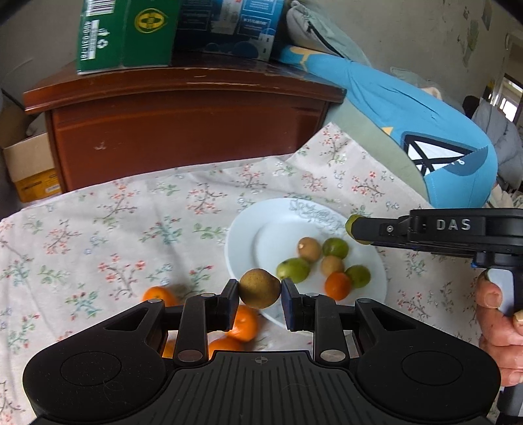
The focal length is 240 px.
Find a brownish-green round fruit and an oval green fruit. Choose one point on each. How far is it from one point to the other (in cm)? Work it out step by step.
Brownish-green round fruit: at (309, 248), depth ~ 27.3 cm
Oval green fruit: at (296, 269), depth ~ 24.3 cm
Gap in the image plane ~ 2.6 cm
Depth gap = 27.3 - 24.3 = 3.0 cm
Straight-line distance = sqrt(gap in the image plane**2 + depth gap**2) = sqrt(2.6**2 + 3.0**2) = 4.0 cm
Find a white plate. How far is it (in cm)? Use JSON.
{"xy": [264, 236], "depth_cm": 29.8}
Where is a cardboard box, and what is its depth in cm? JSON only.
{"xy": [226, 27], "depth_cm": 39.1}
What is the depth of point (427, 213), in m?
0.115
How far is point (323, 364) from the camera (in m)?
0.057
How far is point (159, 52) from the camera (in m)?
0.203
